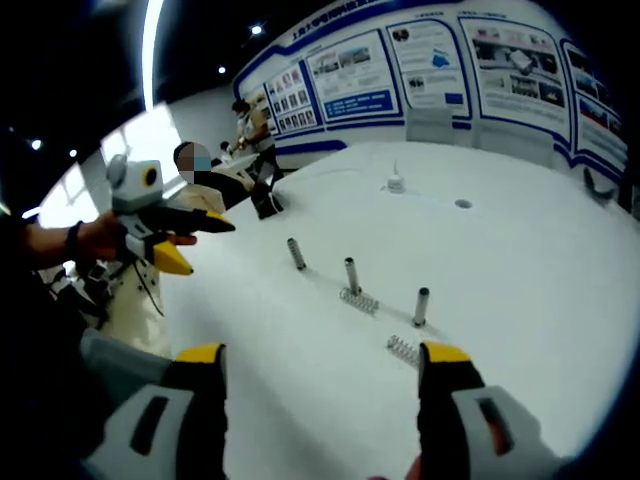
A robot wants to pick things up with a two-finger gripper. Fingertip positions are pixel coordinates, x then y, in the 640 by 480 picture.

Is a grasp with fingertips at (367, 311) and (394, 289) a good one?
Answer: No

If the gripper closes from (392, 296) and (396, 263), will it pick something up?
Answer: No

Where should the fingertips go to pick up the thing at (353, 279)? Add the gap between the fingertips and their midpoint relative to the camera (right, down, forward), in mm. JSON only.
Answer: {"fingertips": [[331, 281], [375, 277]], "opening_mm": 56, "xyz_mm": [38, 40, 261]}

